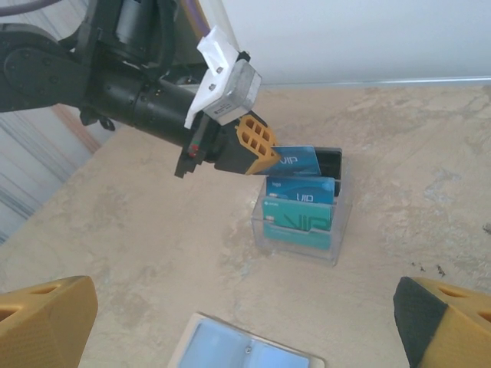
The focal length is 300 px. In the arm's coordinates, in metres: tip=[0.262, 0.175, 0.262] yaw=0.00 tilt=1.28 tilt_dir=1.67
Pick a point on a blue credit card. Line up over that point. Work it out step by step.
Blue credit card: pixel (316, 189)
Spot straight below the gripper: below the image
Gap right in the image ≈ 0.024 m
Gap up in the image ≈ 0.212 m
Image right, in the arm's axes = (cos(yaw), sin(yaw)) = (cos(0.00), sin(0.00)) = (1.000, 0.000)
Image up, in the arm's axes = (-sin(yaw), cos(yaw)) = (0.000, 1.000)
Move = gap right * image right + gap up * image up = 0.024 * (1.000, 0.000) + 0.212 * (0.000, 1.000) = (0.024, 0.212) m
New position = tip + move = (0.262, 0.175) + (0.024, 0.212) = (0.286, 0.387) m
Distance to move = sqrt(0.024^2 + 0.212^2) = 0.213 m
Lined up before moving (within 0.02 m)? 0.213 >= 0.02, so no
